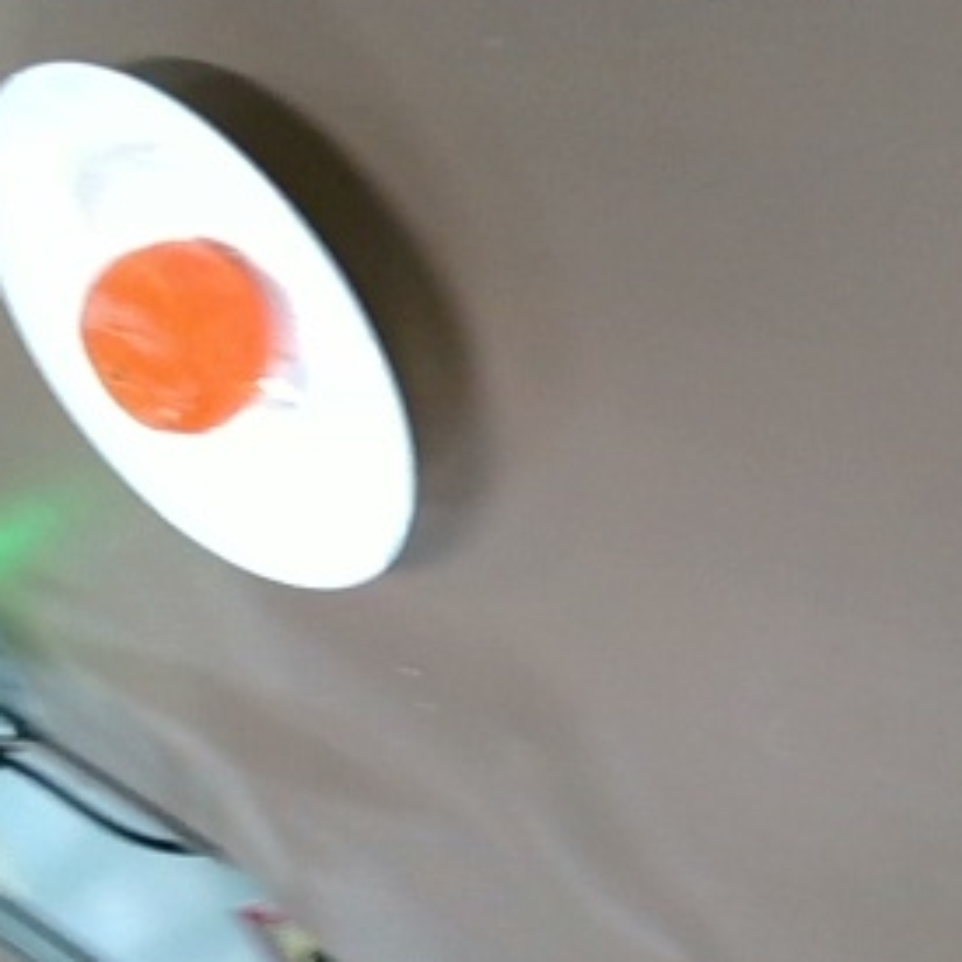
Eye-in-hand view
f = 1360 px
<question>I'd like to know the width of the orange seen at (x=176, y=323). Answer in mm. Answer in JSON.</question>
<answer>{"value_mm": 72}</answer>
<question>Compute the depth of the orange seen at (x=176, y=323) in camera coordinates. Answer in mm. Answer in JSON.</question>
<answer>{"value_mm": 492}</answer>
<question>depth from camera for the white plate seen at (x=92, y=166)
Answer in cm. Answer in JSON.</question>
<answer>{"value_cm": 51.0}</answer>
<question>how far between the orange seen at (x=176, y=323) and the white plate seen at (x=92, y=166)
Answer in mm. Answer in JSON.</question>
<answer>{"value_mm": 77}</answer>
